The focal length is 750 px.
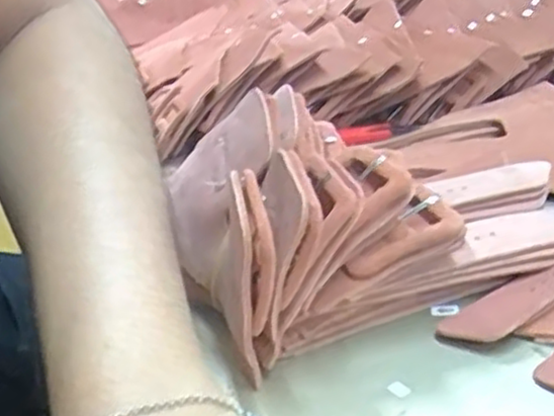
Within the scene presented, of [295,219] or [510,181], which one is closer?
[295,219]

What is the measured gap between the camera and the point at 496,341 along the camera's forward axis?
11.73 inches

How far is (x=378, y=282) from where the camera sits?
0.999 ft

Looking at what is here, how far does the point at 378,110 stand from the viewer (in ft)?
1.88

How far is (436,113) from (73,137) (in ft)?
1.07

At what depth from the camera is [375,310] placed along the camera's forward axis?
31.8cm

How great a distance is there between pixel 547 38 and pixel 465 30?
6.6cm

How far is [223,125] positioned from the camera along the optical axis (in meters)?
0.35

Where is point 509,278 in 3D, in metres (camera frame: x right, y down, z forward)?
(0.101, 0.031, 0.330)

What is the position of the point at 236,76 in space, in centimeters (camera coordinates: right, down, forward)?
(-2.9, -9.4, 53.2)

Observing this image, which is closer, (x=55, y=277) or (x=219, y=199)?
(x=55, y=277)

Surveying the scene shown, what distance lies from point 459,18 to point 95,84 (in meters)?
0.38

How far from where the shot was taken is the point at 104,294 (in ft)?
0.81

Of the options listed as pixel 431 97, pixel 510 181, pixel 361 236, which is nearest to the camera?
pixel 361 236

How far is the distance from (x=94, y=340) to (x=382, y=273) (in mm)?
119

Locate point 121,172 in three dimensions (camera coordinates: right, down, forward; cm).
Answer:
(-5.8, -1.3, 28.2)

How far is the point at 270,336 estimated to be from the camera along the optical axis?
29.4 cm

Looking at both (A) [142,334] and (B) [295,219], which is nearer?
(A) [142,334]

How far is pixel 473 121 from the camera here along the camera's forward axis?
49.5 centimetres

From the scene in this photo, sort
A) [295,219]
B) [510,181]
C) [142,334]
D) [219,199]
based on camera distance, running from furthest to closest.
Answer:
1. [510,181]
2. [219,199]
3. [295,219]
4. [142,334]

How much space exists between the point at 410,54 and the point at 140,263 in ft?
1.12

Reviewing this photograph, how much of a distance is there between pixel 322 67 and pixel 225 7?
44.1 cm

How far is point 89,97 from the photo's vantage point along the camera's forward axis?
0.30m
